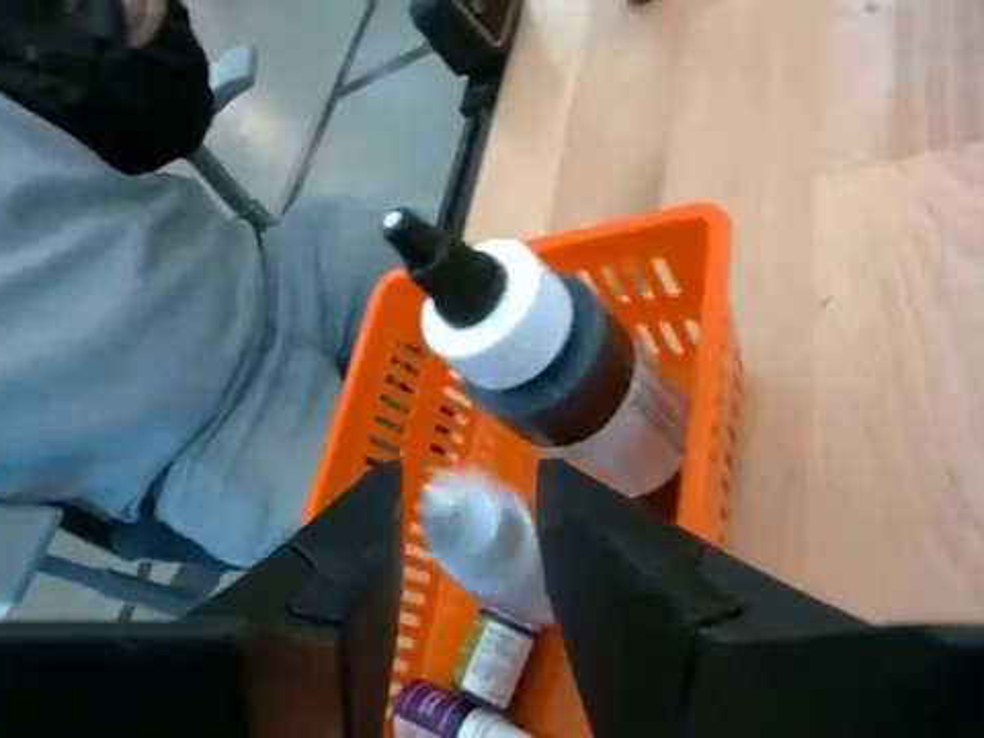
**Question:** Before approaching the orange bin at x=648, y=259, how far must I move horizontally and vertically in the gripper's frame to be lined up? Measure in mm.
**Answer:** Right 52 mm; up 24 mm

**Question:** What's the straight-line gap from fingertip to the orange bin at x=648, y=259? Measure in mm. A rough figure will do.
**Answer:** 92 mm

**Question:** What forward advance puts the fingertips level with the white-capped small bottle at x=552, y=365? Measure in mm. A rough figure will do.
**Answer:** 26 mm

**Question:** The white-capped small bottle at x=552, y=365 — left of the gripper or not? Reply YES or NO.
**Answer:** NO

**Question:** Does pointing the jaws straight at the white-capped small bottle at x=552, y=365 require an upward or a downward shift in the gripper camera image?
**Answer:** Up

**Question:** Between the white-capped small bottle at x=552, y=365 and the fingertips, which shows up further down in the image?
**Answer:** The fingertips

